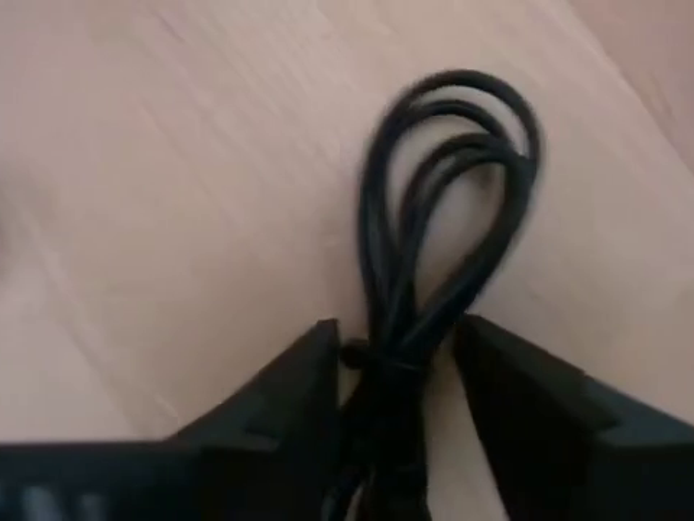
What's the depth of the spot at (x=527, y=57) in this frame?
Options: 2 inches | 4 inches
4 inches
what depth is the spot at (x=678, y=236) at
Options: 8 inches | 4 inches
4 inches
how far between the spot at (x=232, y=262) and the spot at (x=678, y=236)
Options: 4 inches | 6 inches | 2 inches
4 inches
depth of the spot at (x=51, y=52)
Answer in inches. Round it.
4 inches
Does the spot at (x=249, y=139) lie beyond 2 inches of the camera?
Options: Yes | No
Yes
how far is it the spot at (x=51, y=52) to the spot at (x=249, y=139)
Options: 2 inches | 5 inches | 1 inch | 3 inches
2 inches
does the camera sit more than 5.1 inches from the spot at (x=208, y=151)
Options: Yes | No
No
